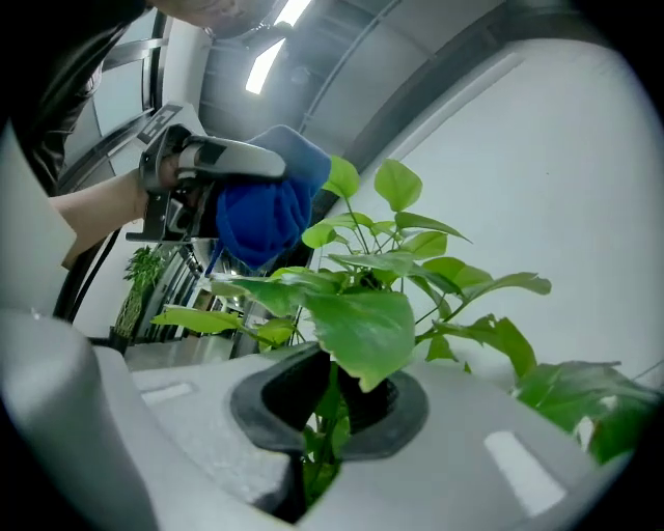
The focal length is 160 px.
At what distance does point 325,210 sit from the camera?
104.49 inches

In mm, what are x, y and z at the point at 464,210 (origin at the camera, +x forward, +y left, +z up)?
(524, -550, 228)

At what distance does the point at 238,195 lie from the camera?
0.383ft

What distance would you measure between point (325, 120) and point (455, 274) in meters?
1.86

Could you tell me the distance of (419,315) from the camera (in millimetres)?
547

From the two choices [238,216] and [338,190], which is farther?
[338,190]

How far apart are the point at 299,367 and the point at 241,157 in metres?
0.16

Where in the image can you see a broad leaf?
(363, 333)

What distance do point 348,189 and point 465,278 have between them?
0.792 feet

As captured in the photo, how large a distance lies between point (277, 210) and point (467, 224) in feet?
2.27

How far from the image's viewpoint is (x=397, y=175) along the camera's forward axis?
24.5 centimetres

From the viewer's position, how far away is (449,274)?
163mm

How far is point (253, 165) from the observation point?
0.11m

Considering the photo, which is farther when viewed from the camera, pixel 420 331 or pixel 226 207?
pixel 420 331

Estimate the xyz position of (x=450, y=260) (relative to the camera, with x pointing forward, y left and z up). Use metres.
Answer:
(0.154, -0.134, 0.004)

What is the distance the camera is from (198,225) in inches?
5.52

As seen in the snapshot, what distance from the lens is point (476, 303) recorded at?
378mm

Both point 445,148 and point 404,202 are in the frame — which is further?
point 445,148
